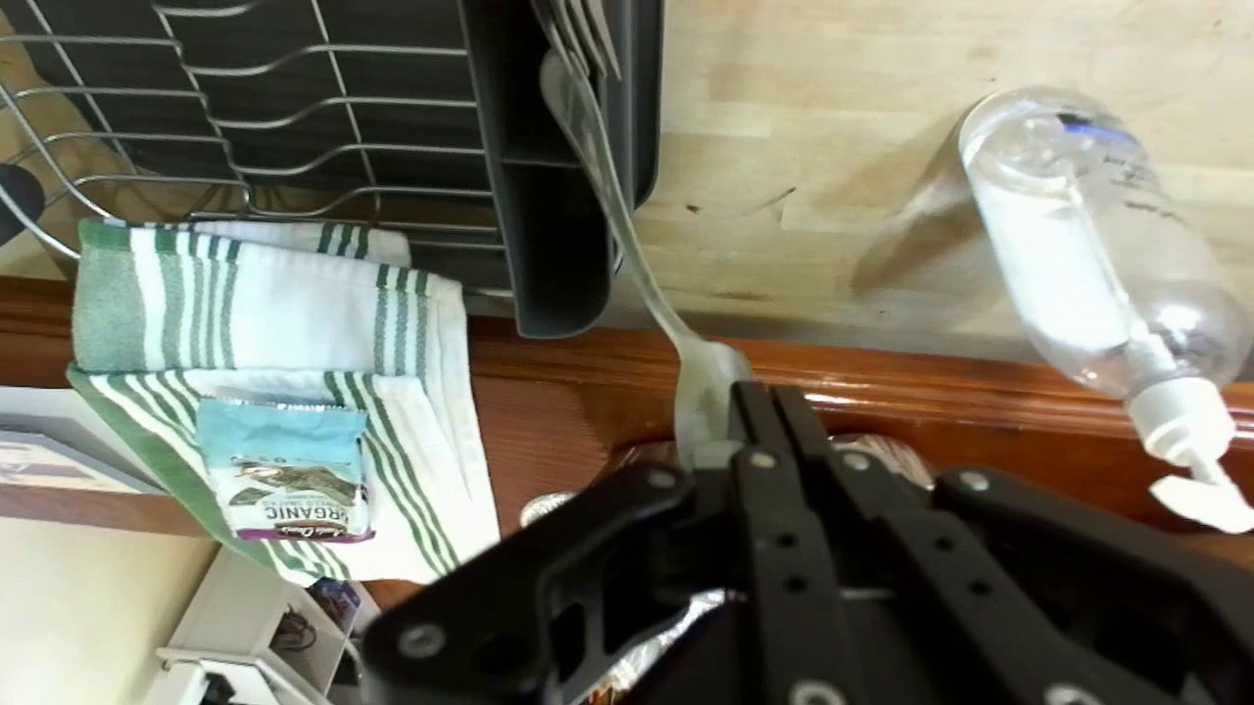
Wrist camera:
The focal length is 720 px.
Prompt: What's the grasp width for the snack packet?
Response: approximately 92 mm

Prompt: Identify the one closer to the camera: the fork or the striped towel.
Response: the fork

Prompt: If you stretched a string from the fork located at (591,31) straight to the snack packet located at (288,470), how long would it be?
Response: approximately 311 mm

